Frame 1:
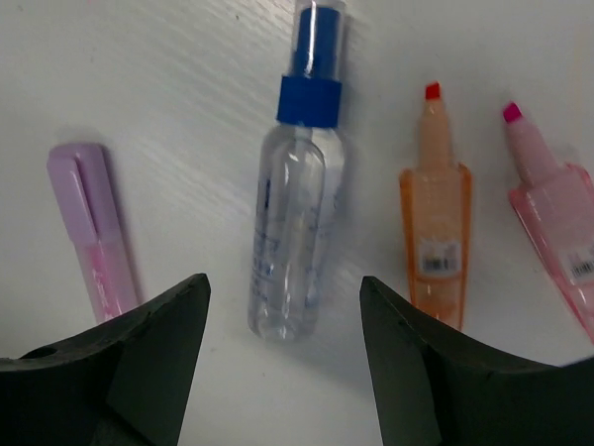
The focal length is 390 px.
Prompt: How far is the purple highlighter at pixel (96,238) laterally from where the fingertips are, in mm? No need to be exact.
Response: left: 89

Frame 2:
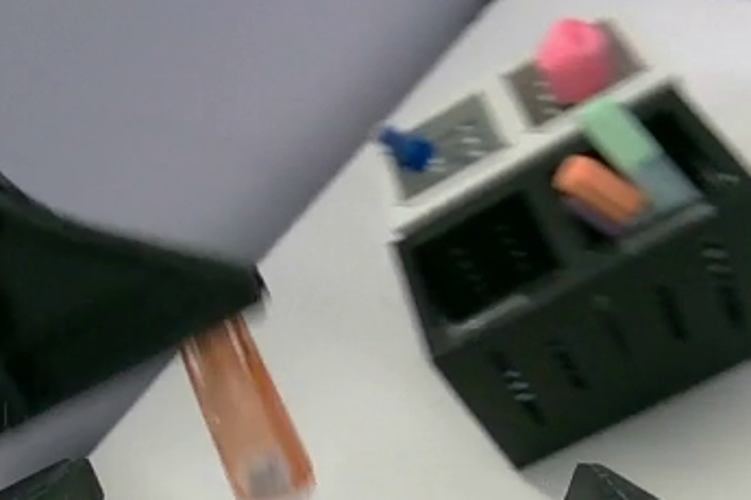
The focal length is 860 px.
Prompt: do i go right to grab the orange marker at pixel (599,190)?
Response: Yes

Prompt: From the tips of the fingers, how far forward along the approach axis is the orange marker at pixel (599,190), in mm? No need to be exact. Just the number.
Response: 302

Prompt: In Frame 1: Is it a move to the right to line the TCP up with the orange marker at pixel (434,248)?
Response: Yes

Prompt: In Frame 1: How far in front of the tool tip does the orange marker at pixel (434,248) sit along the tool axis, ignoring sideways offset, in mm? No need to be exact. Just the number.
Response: 16

